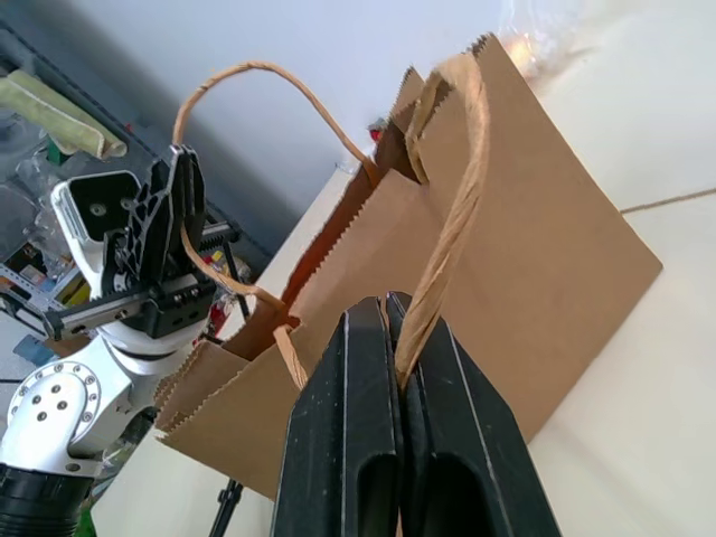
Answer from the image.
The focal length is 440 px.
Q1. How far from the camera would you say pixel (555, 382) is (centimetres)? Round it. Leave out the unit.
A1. 22

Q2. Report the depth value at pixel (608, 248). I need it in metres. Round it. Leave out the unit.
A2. 0.22

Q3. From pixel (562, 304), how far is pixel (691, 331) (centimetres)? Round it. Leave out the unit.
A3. 6

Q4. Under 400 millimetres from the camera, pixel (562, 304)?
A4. Yes

